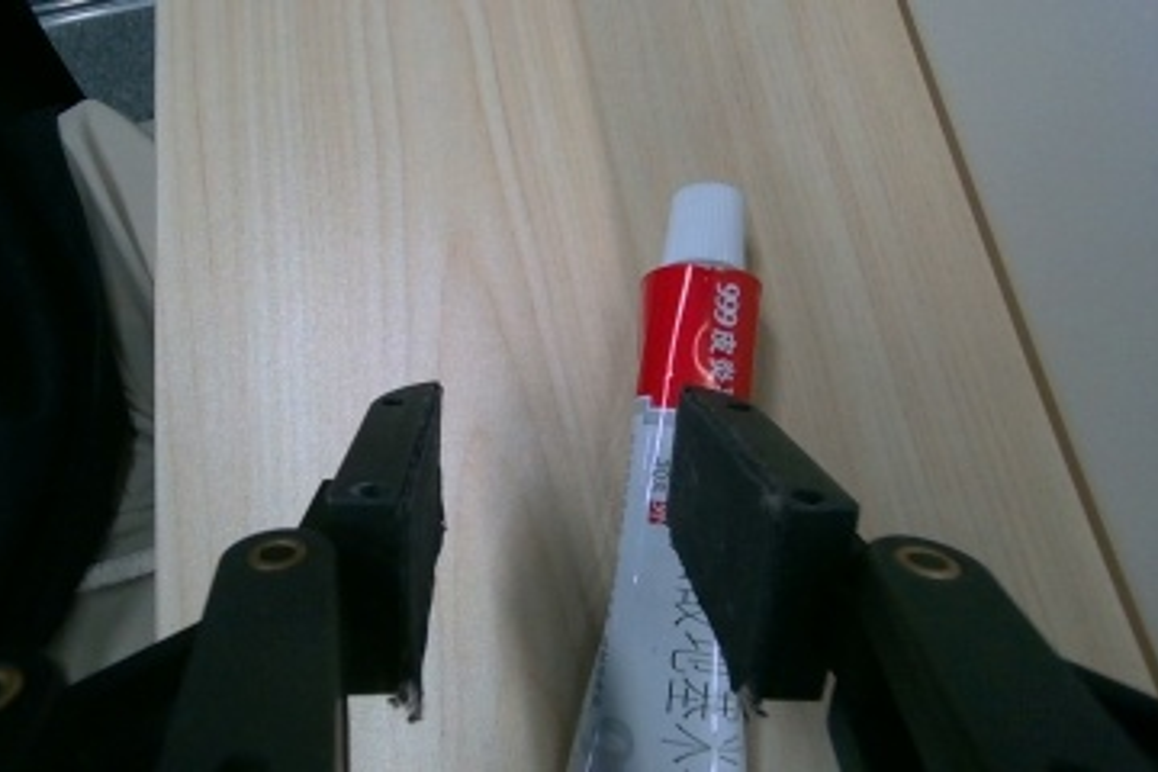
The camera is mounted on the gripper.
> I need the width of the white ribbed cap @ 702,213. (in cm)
1.3
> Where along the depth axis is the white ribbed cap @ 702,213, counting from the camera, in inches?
5.0
